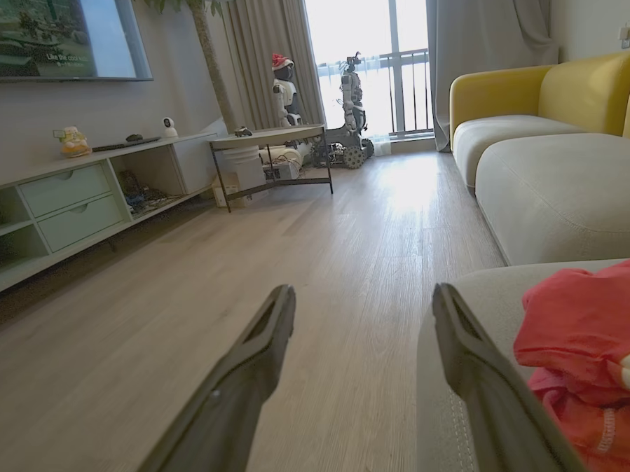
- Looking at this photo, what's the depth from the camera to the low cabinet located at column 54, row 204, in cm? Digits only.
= 162.5
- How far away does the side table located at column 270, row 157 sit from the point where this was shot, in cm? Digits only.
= 285.8
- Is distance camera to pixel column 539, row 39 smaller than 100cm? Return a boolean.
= False
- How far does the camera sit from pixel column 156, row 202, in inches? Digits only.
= 87.4
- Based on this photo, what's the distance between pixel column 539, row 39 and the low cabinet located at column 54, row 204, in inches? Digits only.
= 142.0
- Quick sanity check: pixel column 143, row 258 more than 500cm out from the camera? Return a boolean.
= False
